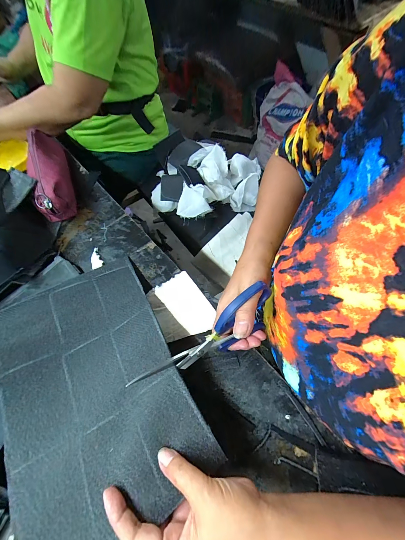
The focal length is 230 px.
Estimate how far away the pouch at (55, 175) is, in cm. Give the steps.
Endpoints: (37, 130), (60, 221)
Physical size ≈ 19.3 cm
Apparent size = sqrt((60 - 37)^2 + (221 - 130)^2) = 94 px
Distance from the camera = focal length * physical size / apparent size = 230 * 19.3 / 94 = 47.2 cm
